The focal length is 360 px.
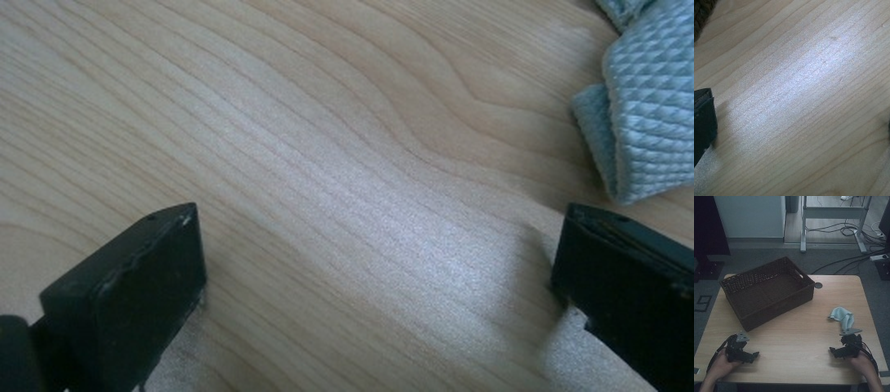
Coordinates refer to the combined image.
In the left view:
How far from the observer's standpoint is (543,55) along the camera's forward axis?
120mm

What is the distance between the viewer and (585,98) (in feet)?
0.35

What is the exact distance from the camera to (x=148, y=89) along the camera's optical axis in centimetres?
11.7

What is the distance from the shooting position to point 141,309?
0.06 meters

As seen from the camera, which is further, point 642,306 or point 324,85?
point 324,85

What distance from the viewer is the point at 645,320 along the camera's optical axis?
6.2 cm

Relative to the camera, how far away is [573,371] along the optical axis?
0.287 ft

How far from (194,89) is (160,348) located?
0.08 meters

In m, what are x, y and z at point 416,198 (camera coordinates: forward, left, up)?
(0.103, -0.020, -0.001)

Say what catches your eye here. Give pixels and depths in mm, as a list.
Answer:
- pale blue cloth (647,107): 83 mm

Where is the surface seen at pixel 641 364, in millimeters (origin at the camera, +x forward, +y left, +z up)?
(64, -53, -31)

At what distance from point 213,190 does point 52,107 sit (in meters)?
0.06

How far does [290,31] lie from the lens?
0.12 meters

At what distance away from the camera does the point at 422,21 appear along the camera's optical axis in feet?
0.41

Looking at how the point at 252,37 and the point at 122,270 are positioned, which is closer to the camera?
the point at 122,270

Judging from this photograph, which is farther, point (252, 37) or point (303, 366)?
point (252, 37)

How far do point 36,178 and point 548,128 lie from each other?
0.515 feet

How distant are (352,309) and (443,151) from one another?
5.4cm
